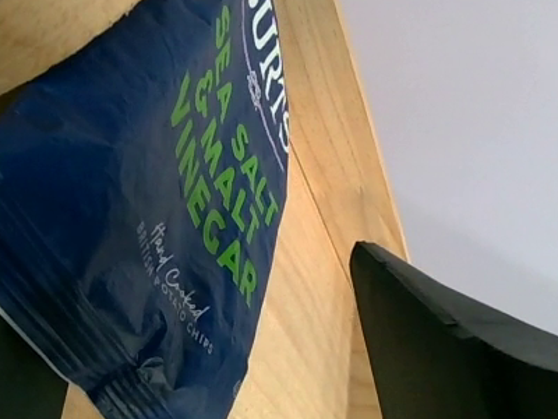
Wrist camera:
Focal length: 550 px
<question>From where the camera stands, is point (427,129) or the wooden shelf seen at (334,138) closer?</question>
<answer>the wooden shelf seen at (334,138)</answer>
